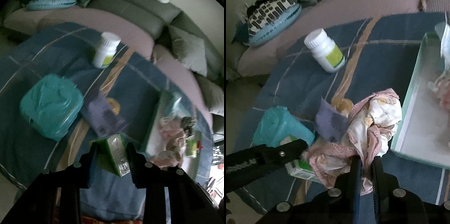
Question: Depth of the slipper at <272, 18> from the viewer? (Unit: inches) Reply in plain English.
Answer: 35.9 inches.

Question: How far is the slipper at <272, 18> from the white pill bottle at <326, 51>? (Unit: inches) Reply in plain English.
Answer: Just about 33.8 inches.

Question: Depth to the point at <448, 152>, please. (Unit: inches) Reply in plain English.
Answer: About 6.7 inches from the camera.

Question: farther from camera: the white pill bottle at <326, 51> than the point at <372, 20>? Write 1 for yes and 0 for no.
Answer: 0

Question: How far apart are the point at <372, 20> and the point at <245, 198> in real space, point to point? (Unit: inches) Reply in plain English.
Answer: Around 23.0 inches.

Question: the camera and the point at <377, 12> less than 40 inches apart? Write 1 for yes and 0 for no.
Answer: 1

